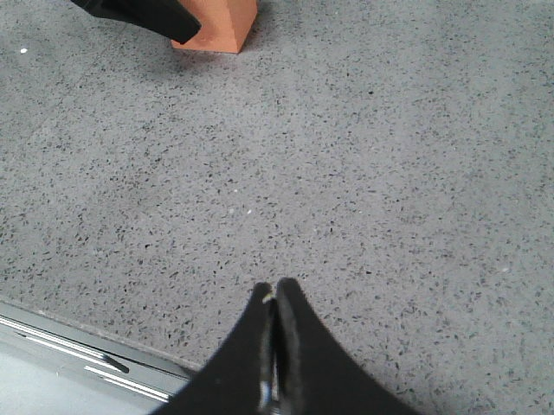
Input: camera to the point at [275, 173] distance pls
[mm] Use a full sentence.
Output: The point at [275, 173] has a depth from the camera of 282 millimeters.
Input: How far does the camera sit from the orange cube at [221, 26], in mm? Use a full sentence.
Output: The orange cube at [221, 26] is at a depth of 342 millimeters.
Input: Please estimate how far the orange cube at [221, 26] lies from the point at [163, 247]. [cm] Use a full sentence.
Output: A string stretched from the orange cube at [221, 26] to the point at [163, 247] would measure 18.9 centimeters.
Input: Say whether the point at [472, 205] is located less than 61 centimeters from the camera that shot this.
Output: yes
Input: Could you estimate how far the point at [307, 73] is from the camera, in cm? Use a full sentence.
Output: The distance from the camera to the point at [307, 73] is 33.7 centimeters.
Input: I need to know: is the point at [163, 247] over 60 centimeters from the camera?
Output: no
